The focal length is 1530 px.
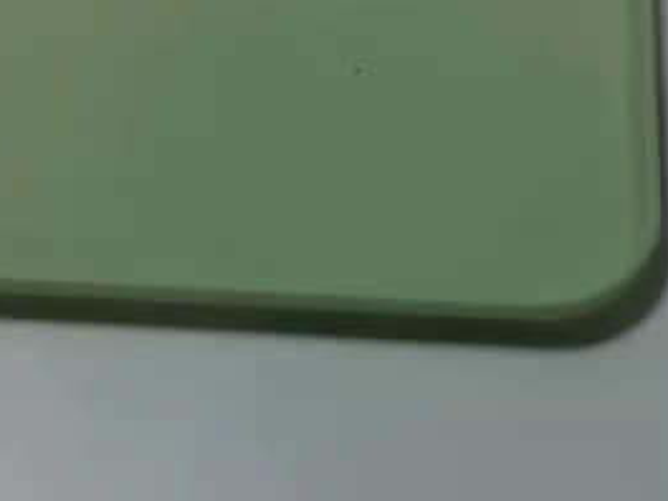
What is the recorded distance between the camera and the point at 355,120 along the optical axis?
0.43 m

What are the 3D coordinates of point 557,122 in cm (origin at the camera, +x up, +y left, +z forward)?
(3.6, -6.3, 43.2)

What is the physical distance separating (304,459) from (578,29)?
15.8 cm

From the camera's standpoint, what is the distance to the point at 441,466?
0.38m

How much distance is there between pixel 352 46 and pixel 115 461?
14.4 cm

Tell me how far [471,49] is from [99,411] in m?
0.15

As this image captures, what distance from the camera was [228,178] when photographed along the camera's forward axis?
422 mm

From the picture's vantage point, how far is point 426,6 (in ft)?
1.50

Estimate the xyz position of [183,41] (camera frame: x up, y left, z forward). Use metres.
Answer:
(0.060, 0.044, 0.448)

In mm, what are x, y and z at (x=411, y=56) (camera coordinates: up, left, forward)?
(56, -22, 445)

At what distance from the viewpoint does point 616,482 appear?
0.37 meters

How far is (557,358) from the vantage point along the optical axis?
0.39 m

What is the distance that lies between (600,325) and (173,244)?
11.5 cm

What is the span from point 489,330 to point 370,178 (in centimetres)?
5.6

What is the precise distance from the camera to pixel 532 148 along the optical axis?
427mm

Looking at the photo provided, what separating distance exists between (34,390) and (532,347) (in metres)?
0.13

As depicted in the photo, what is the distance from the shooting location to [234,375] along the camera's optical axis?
0.39 metres

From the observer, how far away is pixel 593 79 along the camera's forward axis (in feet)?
1.44
